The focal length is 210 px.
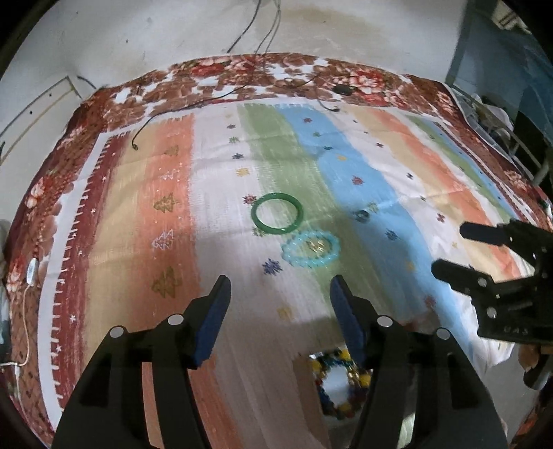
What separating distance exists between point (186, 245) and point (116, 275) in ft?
0.371

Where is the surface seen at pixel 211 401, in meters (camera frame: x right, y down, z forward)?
(-0.067, 0.169, 0.147)

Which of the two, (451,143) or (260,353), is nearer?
(260,353)

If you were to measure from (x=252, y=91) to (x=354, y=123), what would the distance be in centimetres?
33.1

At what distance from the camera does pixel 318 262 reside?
25.9 cm

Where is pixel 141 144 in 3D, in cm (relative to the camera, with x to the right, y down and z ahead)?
(-32.1, -19.4, 38.9)

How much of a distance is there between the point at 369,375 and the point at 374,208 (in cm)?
24.8

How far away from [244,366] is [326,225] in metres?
0.211

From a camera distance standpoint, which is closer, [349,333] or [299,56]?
[349,333]

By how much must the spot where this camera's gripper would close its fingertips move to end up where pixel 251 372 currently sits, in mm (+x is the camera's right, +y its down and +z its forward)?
(-27, 109, 43)

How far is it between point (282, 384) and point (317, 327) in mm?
73

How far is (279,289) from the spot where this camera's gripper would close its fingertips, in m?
0.109

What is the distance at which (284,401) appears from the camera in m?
0.157

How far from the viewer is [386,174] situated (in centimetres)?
37.2

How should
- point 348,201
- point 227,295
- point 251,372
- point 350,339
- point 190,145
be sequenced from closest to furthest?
1. point 350,339
2. point 227,295
3. point 251,372
4. point 348,201
5. point 190,145

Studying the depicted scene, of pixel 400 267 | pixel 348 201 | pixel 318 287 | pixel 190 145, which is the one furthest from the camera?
pixel 190 145

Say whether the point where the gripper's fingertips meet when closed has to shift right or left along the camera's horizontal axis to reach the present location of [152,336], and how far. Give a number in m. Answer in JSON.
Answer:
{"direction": "left", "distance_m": 0.048}

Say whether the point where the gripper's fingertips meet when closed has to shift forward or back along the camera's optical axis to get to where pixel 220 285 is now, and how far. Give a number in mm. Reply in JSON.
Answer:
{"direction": "back", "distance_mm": 25}

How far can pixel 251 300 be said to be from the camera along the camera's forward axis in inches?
8.77

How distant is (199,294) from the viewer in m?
0.222

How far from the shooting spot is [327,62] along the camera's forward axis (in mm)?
685

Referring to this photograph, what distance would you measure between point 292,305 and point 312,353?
0.195ft

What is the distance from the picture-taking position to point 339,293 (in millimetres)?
101

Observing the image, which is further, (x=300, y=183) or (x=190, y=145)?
(x=190, y=145)

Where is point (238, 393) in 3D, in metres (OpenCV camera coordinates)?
(-0.040, 0.161, 0.158)

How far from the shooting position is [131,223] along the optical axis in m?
0.269

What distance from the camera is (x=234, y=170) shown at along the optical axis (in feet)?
1.137
